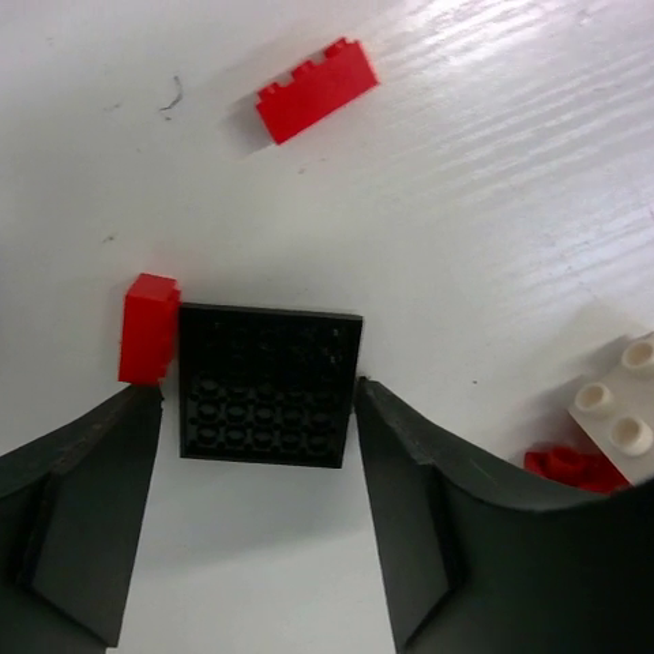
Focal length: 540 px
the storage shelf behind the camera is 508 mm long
Compute the lateral displacement of the black flat studded plate at [269, 386] from the center of the fingertips. Answer in a sentence. -> That's 0.4 centimetres to the right.
Does the longer red lego at [315, 90] lie left or right of the jaws? Tell me briefly. -> The longer red lego at [315, 90]? right.
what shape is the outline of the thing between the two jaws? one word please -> square
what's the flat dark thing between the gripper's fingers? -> a black lego plate
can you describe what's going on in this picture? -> a gripper's two dark fingers are on either side of a flat black lego plate on a white surface. one red brick sits against the plate's left side and another lies near the top. at the right edge there's a whitish studded brick with a bit of red next to it.
Can you see if the small red lego at [150, 327] is left of the fingertips? -> yes
How long is a straight line from the fingertips to the whitish lego at [643, 409]? Tell me briefly. -> Something like 9.8 centimetres.
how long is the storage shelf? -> the storage shelf is 508 mm long.
